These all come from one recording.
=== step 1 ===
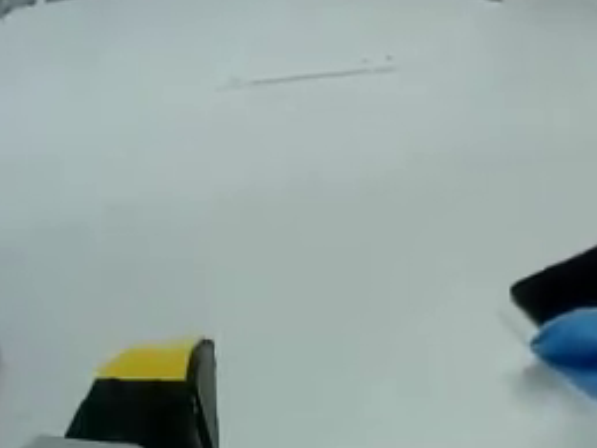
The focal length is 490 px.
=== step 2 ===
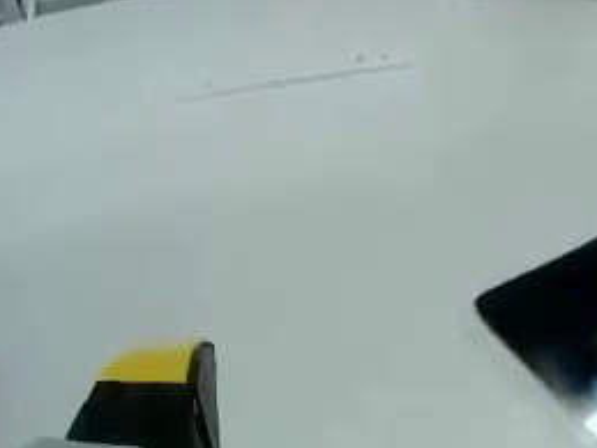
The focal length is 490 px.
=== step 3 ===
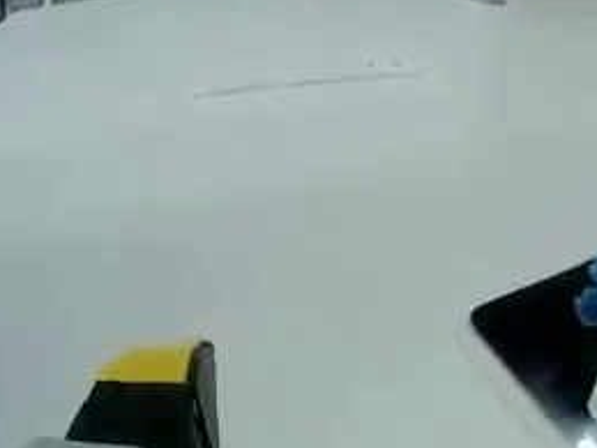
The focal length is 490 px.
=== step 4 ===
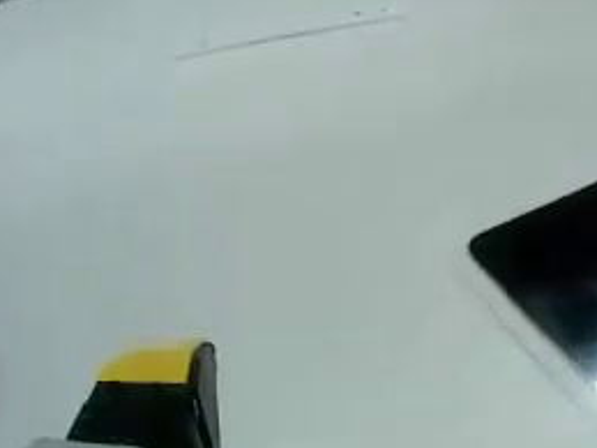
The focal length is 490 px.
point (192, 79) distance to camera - 52.7 centimetres.
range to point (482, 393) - 21.8 centimetres.
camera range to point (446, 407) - 21.7 centimetres.
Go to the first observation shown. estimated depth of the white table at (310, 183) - 41.7 centimetres.
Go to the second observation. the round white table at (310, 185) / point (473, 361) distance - 21.7 centimetres.
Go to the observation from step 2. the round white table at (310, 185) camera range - 42.8 centimetres.
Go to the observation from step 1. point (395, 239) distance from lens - 35.2 centimetres.
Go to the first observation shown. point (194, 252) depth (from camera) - 35.2 centimetres.
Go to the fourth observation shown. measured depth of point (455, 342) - 24.3 centimetres.
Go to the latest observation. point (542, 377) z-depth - 21.6 centimetres.
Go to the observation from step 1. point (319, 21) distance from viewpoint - 84.4 centimetres.
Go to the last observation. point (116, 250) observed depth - 33.5 centimetres.
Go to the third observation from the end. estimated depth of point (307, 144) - 48.4 centimetres.
